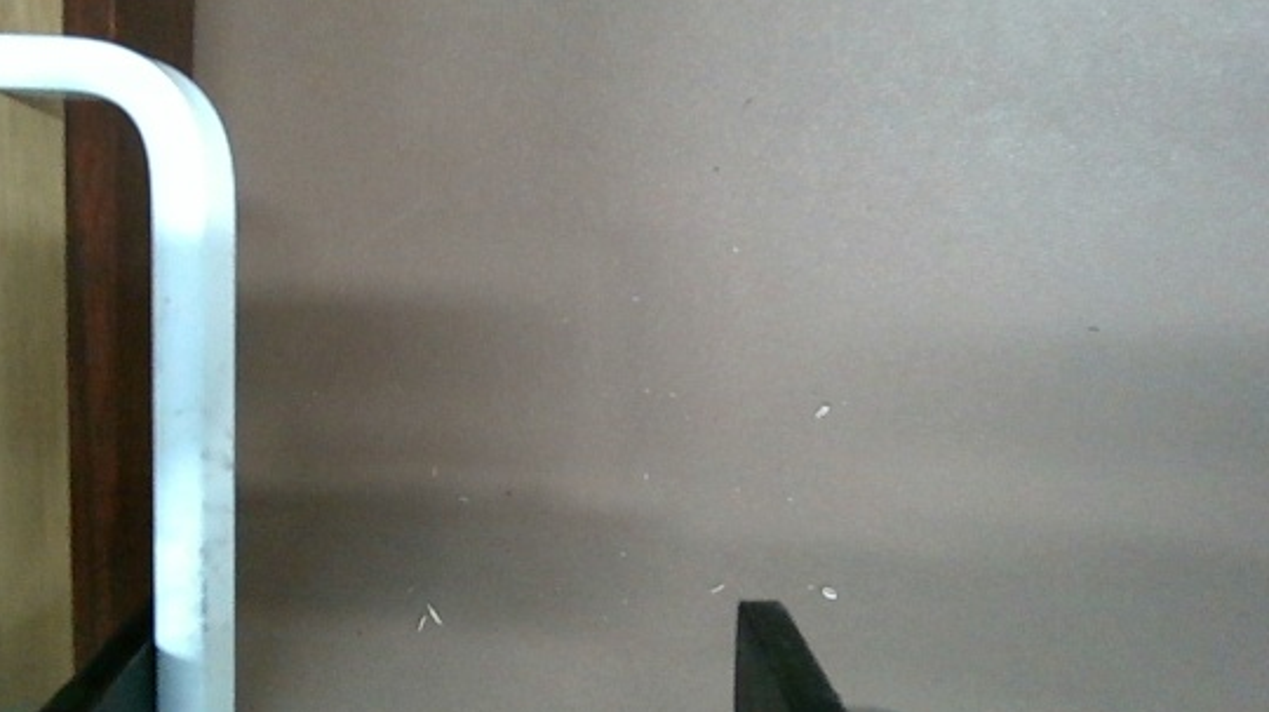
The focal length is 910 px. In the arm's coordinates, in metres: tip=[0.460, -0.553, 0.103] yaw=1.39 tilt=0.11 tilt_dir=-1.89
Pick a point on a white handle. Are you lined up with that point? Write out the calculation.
White handle: at (193, 435)
Going straight down, the gripper lands at: (532, 483)
Error right in the picture ≈ -0.029 m
Error up in the picture ≈ 0.048 m
Picture right, in the arm's axes = (cos(yaw), sin(yaw)) = (cos(1.39), sin(1.39)) = (0.180, 0.984)
Picture up, in the arm's axes = (-sin(yaw), cos(yaw)) = (-0.984, 0.180)
Move = error right · picture right + error up · picture up = -0.029 · (0.180, 0.984) + 0.048 · (-0.984, 0.180) = (-0.052, -0.020) m
Goal = tip + move = (0.460, -0.553) + (-0.052, -0.020) = (0.408, -0.573) m
Length of the move = √((-0.052)² + (-0.020)²) = 0.056 m
Lined up (within 0.02 m)? 0.056 ≥ 0.02, so no
